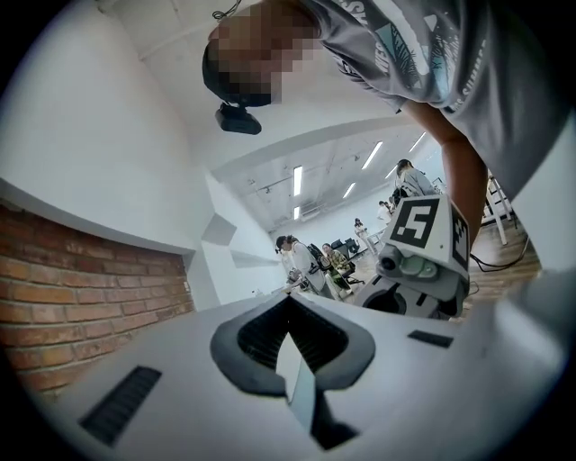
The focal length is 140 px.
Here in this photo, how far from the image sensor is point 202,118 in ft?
4.21

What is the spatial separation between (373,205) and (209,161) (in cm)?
577.8

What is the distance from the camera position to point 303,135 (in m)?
1.22

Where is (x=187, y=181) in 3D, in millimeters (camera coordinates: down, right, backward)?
(-402, -859, -963)

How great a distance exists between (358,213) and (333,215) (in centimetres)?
103.8

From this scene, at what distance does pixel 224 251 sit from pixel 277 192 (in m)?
2.81

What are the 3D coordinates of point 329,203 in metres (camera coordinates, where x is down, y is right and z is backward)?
(-0.991, 1.560, -5.045)

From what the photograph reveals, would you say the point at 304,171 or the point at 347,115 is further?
the point at 304,171

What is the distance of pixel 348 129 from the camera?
1329 millimetres

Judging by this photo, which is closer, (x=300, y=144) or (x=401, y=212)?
(x=401, y=212)

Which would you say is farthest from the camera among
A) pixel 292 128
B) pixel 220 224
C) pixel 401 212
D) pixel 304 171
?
pixel 304 171

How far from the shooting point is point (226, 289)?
867mm

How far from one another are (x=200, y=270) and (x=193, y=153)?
125.6 cm

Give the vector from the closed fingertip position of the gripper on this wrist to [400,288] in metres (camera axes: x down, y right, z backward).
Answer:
(0.013, 0.116, -0.009)

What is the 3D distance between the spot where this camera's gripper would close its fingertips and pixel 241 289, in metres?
1.17

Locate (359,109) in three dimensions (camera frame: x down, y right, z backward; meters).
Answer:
(-1.563, 0.919, -1.317)

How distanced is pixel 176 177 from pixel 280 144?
97.1cm

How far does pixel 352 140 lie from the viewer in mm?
2901

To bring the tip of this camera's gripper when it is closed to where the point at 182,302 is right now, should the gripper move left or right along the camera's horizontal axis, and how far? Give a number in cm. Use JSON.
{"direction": "left", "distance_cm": 64.3}

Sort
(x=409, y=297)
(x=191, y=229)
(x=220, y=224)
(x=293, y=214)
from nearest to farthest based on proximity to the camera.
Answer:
(x=409, y=297)
(x=191, y=229)
(x=220, y=224)
(x=293, y=214)

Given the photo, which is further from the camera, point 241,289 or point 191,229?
point 241,289

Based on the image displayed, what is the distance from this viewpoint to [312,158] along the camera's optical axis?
304.9 cm

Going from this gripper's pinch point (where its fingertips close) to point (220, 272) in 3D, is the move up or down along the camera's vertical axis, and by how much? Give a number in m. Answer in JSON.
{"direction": "down", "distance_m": 0.267}

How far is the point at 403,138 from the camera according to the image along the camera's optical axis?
3.23 m

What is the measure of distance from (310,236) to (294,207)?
118.2 centimetres

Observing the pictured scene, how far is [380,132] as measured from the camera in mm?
2843

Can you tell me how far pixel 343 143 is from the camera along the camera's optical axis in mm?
2899
